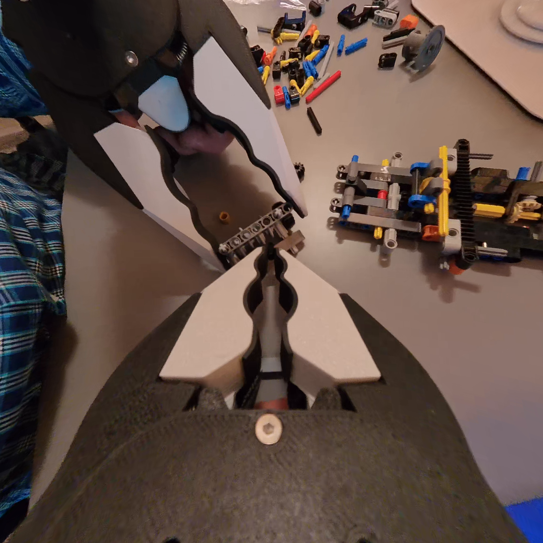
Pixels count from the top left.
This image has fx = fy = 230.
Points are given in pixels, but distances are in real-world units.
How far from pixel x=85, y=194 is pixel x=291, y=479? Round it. They're about 27 cm apart.
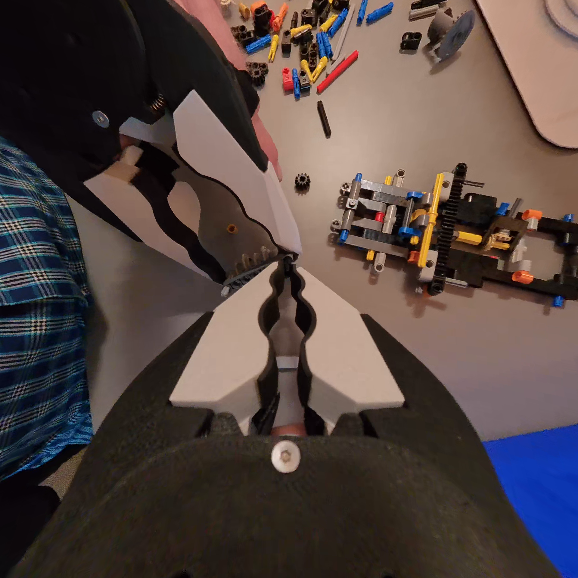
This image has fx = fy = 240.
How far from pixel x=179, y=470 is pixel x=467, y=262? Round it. They're about 21 cm apart.
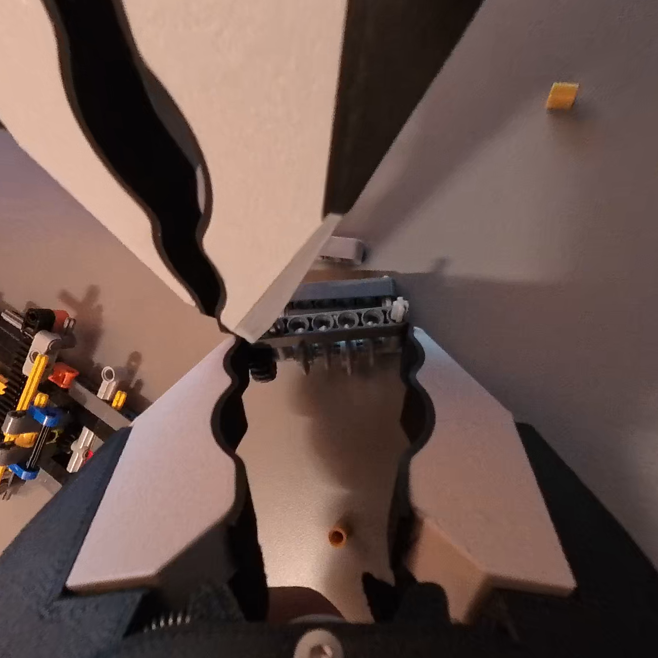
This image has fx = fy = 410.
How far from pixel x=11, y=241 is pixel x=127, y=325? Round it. They're about 9 cm apart.
